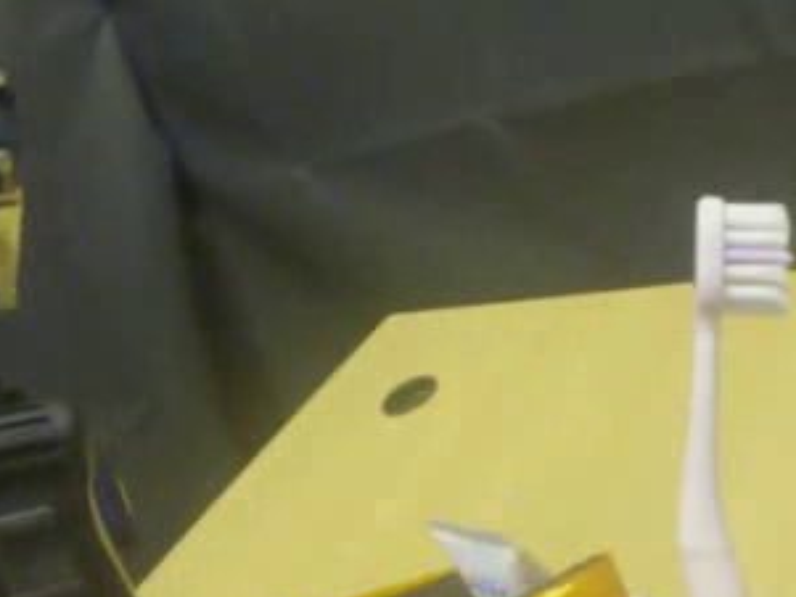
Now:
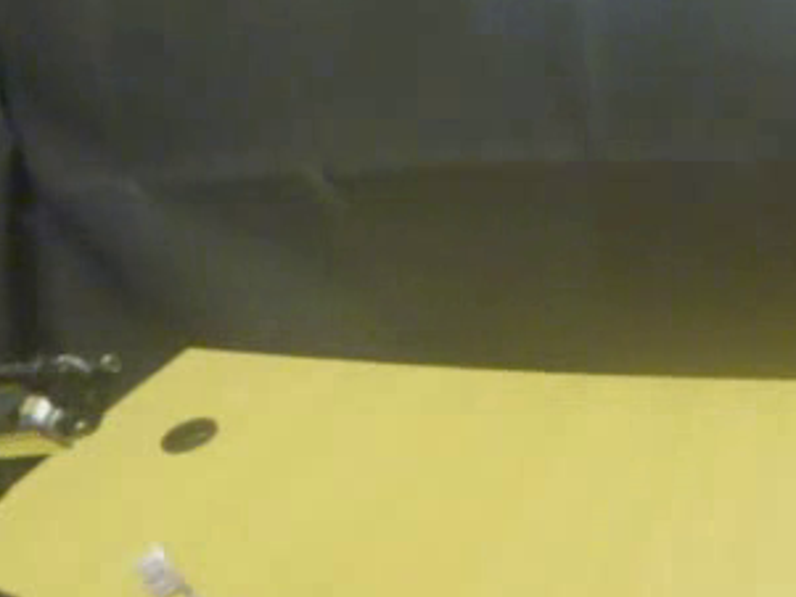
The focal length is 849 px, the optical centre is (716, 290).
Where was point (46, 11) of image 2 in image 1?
[174, 18]
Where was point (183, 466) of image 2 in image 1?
[408, 427]
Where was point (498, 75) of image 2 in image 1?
out of view
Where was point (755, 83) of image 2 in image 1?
out of view
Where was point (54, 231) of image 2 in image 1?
[229, 229]
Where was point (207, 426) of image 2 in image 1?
[426, 384]
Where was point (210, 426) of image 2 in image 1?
[429, 384]
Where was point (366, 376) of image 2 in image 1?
[580, 310]
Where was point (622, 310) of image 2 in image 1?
out of view
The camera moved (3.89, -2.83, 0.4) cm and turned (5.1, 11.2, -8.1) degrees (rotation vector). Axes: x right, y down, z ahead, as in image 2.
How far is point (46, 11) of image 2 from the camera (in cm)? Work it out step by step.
In image 1: (174, 18)
Lens distortion: too large to triangulate
Depth ≈ 70.1 cm
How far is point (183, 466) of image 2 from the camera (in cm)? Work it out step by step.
In image 1: (408, 427)
Lens distortion: too large to triangulate
Depth ≈ 55.8 cm
